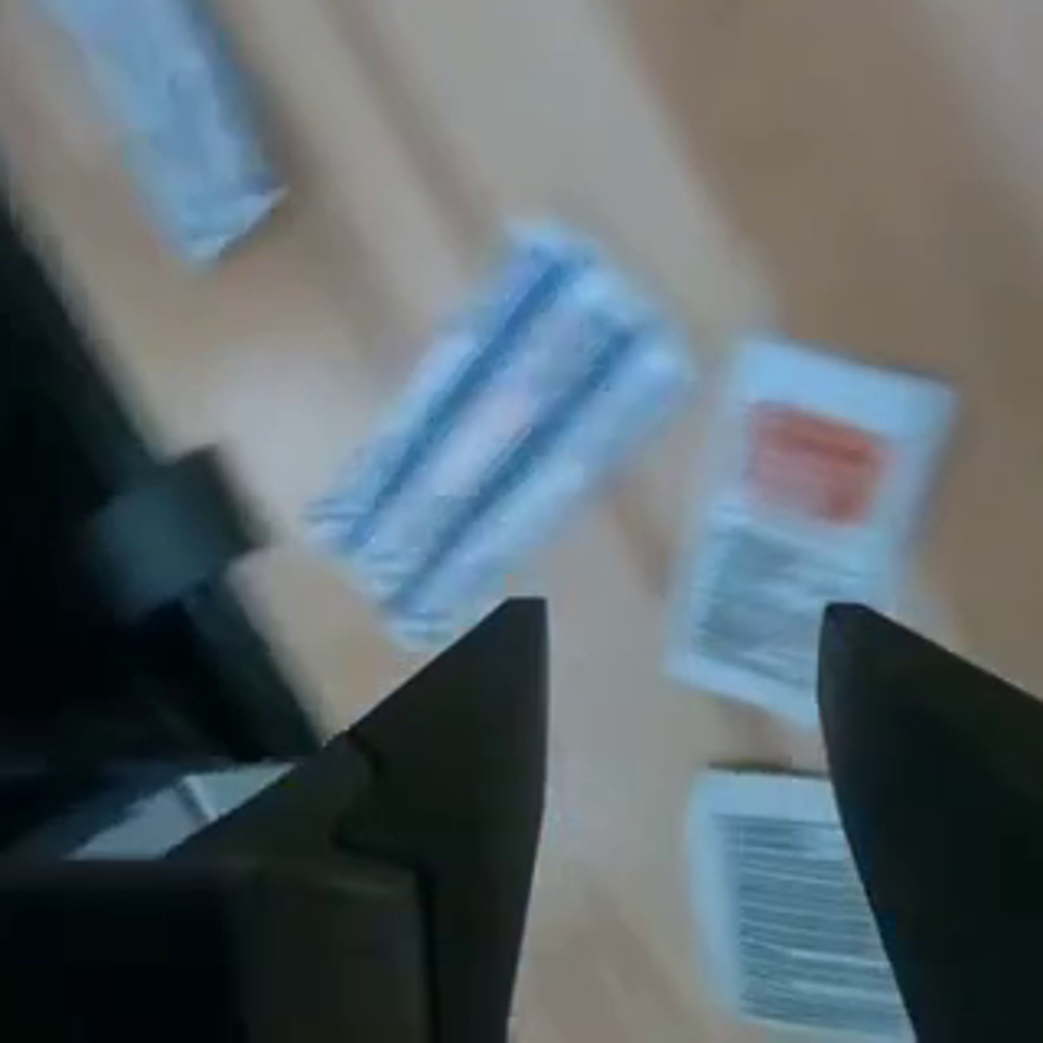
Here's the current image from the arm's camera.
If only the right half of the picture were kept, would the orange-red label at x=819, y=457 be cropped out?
no
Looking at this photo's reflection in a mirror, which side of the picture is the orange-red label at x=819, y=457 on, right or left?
left
